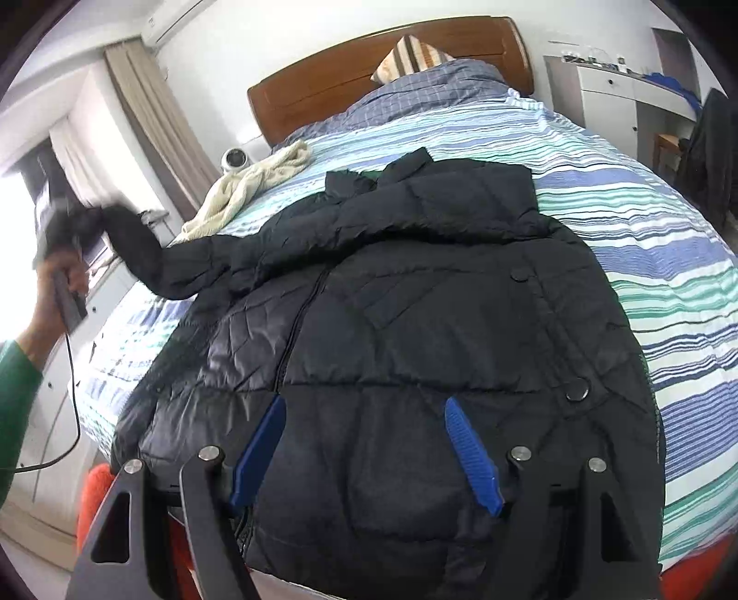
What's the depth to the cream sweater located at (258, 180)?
31.2 in
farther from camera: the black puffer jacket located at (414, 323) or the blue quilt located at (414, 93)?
The blue quilt
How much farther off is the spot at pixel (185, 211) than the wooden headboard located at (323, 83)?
22.8 in
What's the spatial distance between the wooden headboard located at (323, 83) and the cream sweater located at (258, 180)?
44.7 in
